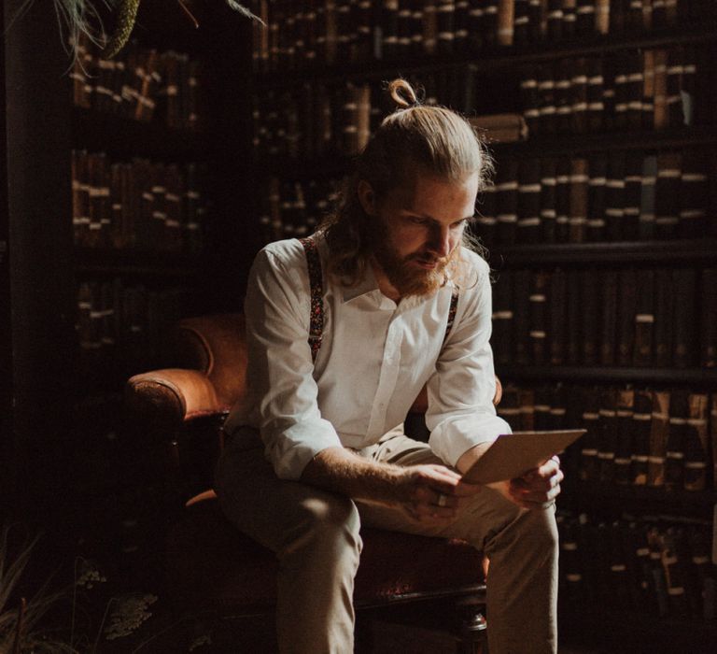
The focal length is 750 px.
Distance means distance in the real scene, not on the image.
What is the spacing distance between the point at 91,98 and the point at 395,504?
1.70m

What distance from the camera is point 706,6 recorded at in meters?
2.02

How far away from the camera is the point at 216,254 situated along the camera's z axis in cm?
265

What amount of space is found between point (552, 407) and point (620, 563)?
0.47 metres

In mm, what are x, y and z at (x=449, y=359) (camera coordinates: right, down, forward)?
(180, 64, 1475)

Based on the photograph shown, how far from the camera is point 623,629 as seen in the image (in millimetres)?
2084

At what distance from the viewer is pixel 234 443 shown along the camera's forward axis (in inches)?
53.1

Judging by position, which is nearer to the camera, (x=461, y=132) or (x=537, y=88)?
(x=461, y=132)

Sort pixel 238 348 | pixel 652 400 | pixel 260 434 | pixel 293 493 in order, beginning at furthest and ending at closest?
1. pixel 652 400
2. pixel 238 348
3. pixel 260 434
4. pixel 293 493

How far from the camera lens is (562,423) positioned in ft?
7.18

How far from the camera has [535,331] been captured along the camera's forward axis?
221cm

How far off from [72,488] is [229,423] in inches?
35.7

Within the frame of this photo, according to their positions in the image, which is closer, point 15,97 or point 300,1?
point 15,97

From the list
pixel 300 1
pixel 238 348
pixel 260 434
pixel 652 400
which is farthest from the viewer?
pixel 300 1

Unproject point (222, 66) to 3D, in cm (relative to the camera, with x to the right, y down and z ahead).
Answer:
(-47, -89, 257)

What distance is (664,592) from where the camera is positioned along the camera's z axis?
82.0 inches

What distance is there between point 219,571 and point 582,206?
1492 mm

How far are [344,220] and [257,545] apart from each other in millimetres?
599

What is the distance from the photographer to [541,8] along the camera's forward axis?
218 centimetres

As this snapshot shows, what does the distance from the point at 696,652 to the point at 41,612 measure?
1670 mm

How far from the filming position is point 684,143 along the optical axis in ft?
6.75

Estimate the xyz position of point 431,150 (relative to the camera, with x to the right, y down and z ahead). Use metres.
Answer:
(0.12, -0.29, 1.24)

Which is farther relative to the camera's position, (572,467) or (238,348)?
(572,467)
